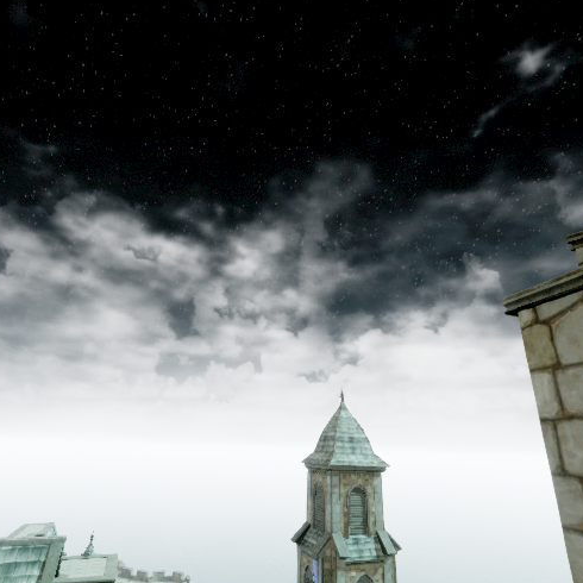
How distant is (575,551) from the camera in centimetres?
245

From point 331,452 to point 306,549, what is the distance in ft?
25.5

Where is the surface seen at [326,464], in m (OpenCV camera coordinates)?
(2.97, 14.50, 31.88)

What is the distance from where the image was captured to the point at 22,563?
23.3m

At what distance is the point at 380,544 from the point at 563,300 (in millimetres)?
34979

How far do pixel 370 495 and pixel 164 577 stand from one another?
195ft

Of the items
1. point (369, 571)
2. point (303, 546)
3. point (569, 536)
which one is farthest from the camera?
point (303, 546)

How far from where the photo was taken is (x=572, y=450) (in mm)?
2570

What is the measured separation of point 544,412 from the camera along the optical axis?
2.79 meters

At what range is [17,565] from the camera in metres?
23.2

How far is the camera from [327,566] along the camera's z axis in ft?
96.0

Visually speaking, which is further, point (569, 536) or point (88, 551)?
point (88, 551)

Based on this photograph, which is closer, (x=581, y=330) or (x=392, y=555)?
(x=581, y=330)

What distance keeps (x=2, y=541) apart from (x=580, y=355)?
32.4 m

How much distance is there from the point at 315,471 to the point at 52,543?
20057 mm

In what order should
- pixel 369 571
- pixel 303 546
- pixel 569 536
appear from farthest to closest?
1. pixel 303 546
2. pixel 369 571
3. pixel 569 536

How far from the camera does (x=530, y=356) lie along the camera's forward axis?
298cm

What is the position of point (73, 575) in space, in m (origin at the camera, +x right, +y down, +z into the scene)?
(-14.52, 18.94, 25.58)

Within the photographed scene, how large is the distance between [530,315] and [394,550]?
113 ft

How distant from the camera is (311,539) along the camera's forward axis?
105ft

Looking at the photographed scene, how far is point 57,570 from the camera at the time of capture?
24708 millimetres

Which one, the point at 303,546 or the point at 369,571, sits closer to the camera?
the point at 369,571

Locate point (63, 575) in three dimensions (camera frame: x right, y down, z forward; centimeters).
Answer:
(-1499, 1873, 2531)
